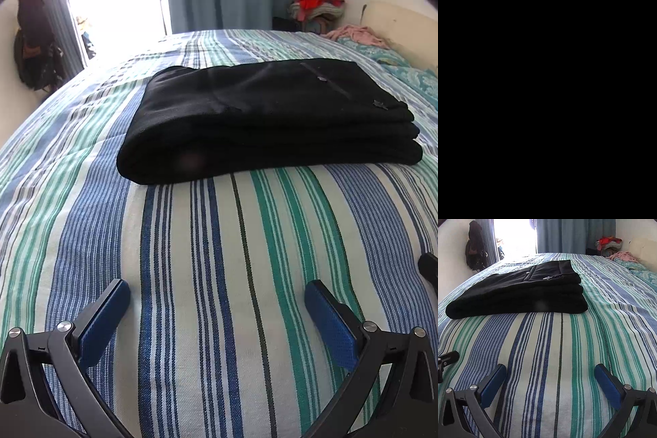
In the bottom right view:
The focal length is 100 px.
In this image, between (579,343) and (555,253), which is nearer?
(579,343)

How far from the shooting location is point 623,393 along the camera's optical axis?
48 mm

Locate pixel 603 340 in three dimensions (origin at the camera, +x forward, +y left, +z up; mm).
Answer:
(117, -71, -14)

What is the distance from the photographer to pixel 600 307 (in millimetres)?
179

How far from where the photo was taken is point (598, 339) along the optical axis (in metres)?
0.119

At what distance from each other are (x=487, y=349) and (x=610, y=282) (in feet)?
1.476

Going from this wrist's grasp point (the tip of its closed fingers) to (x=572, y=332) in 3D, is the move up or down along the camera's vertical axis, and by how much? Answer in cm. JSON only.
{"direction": "up", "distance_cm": 3.9}

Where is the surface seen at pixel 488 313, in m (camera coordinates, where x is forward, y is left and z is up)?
(0.167, 0.107, 0.029)

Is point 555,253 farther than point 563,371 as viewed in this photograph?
Yes

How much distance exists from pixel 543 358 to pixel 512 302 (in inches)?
4.17

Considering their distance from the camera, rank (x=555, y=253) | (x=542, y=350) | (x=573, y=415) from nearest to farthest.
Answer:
(x=573, y=415) → (x=542, y=350) → (x=555, y=253)

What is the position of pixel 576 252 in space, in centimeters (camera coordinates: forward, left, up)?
(160.1, -56.0, 154.0)

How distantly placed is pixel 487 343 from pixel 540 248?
233.7 centimetres

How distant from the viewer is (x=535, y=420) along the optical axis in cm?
5.9

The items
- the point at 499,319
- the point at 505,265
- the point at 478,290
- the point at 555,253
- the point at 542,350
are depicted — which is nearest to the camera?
the point at 542,350

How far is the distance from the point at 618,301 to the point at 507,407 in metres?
0.279

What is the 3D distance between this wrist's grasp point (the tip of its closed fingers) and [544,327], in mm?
47

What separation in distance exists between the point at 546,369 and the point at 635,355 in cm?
11.6

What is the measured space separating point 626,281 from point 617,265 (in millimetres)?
500

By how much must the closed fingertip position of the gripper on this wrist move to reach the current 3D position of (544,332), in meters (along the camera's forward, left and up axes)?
(0.003, 0.008, 0.039)

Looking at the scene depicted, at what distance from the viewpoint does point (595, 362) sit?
0.098 metres

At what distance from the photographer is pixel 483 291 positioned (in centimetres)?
15.6

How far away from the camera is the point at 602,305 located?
7.23 inches

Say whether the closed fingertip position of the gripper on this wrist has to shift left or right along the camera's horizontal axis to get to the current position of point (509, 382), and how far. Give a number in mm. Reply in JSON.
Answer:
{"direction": "left", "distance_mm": 41}

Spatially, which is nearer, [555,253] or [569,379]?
[569,379]

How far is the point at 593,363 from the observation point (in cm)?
9.7

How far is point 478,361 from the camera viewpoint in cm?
10.2
